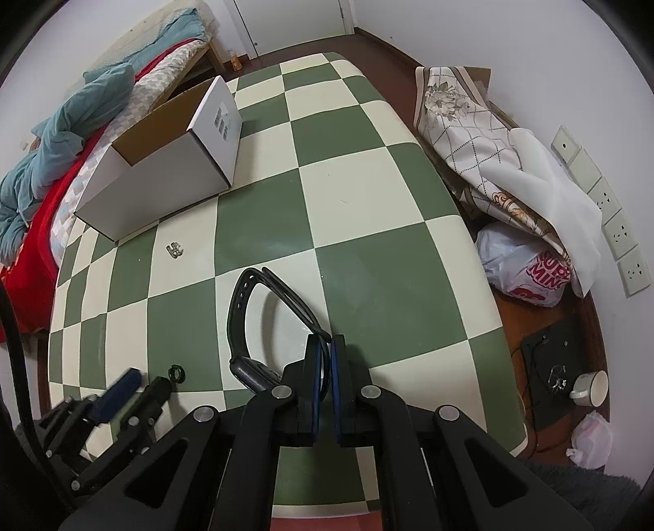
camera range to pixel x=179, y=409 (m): 0.141
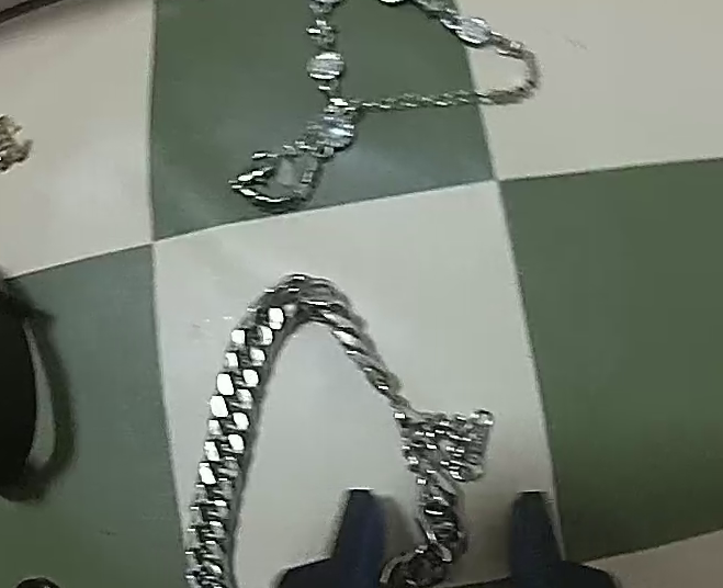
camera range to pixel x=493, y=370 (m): 0.132
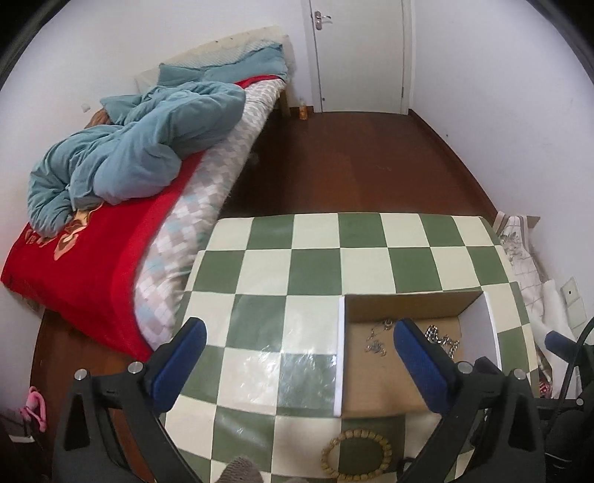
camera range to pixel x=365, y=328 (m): 0.268
